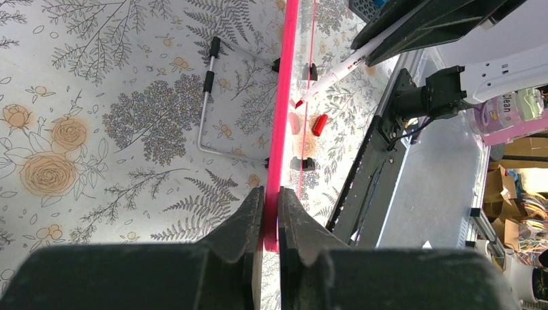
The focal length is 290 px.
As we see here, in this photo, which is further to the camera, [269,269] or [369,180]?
[369,180]

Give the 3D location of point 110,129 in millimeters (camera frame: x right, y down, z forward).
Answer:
(-166, -26, 298)

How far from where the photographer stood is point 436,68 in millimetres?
810

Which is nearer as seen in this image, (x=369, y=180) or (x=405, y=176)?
(x=369, y=180)

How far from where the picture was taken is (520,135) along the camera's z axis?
2.978ft

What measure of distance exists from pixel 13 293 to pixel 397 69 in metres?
0.747

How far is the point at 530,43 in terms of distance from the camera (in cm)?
72.5

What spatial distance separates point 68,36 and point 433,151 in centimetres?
77.1

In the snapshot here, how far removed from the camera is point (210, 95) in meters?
0.370

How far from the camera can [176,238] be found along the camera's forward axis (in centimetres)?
32.7

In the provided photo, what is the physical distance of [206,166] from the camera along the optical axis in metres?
0.358

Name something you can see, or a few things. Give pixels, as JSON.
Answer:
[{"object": "wire stand", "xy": [209, 82]}]

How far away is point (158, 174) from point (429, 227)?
643 millimetres

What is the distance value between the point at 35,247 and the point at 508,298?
1.074 ft

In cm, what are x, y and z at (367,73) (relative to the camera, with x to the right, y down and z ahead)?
(19.0, -16.5, 59.5)

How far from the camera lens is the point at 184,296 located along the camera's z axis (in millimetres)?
31

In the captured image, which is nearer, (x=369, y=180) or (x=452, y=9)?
(x=452, y=9)

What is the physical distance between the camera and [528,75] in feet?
1.447
